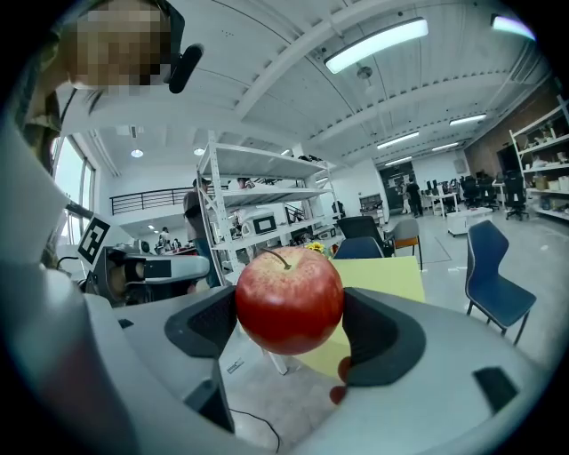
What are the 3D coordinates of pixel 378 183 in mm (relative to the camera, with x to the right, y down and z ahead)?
(3521, -1549, 4577)

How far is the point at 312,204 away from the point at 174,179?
21.810 ft

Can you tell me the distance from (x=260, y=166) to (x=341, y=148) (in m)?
3.520

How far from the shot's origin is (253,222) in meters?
1.263

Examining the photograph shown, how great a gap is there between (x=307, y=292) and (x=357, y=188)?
19.493ft

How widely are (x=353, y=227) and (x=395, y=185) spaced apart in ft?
18.653

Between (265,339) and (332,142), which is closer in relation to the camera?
(265,339)

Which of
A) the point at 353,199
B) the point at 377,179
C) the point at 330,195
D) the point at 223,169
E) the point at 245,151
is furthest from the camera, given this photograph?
the point at 330,195

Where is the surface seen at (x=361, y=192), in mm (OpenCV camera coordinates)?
(2983, -1252, 5025)

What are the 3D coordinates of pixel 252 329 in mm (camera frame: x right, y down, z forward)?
(-22, 66, 69)

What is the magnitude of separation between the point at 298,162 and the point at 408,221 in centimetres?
165.2

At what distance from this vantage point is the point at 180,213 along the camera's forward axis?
5.496 m

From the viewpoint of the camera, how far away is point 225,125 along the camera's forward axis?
1604mm

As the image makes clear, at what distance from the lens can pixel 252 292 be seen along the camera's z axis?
73mm

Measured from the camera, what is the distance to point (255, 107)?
1.715m

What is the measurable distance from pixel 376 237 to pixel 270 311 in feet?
5.158

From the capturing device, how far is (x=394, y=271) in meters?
0.533

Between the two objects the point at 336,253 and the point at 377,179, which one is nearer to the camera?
the point at 336,253

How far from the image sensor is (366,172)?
4.782 meters

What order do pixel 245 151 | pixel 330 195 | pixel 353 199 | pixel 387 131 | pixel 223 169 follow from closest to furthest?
pixel 245 151 → pixel 223 169 → pixel 387 131 → pixel 353 199 → pixel 330 195

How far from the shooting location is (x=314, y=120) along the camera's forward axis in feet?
7.628

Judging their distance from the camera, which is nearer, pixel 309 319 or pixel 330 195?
pixel 309 319

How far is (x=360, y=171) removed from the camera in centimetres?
493.5
